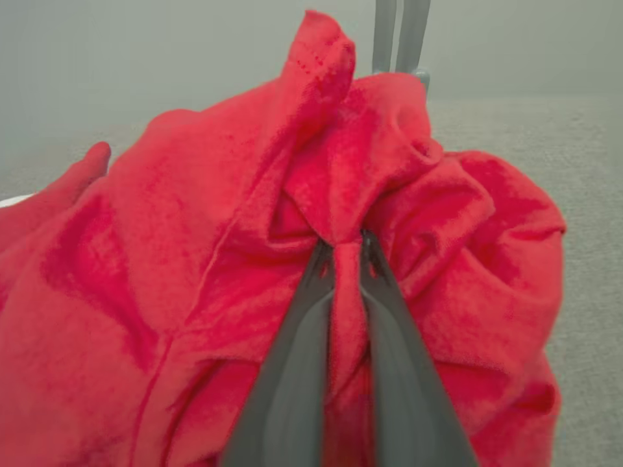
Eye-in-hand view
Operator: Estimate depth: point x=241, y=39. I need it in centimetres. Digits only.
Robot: 46.0
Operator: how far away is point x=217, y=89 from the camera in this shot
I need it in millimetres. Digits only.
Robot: 524
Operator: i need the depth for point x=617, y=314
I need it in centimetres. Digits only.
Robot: 14.3
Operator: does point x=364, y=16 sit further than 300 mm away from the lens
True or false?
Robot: True
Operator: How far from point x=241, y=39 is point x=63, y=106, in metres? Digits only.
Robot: 0.317
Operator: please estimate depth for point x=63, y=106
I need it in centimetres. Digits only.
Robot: 52.5
